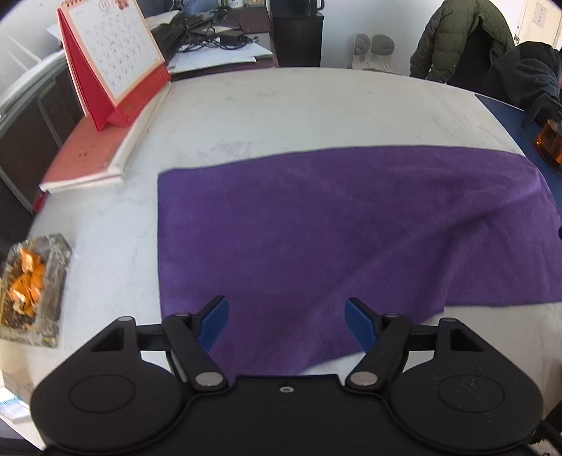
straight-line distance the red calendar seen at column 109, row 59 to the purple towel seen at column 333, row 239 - 40 cm
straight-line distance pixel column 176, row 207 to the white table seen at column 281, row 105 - 23 cm
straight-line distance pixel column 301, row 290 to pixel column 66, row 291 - 27 cm
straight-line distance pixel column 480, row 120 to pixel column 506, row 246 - 32 cm
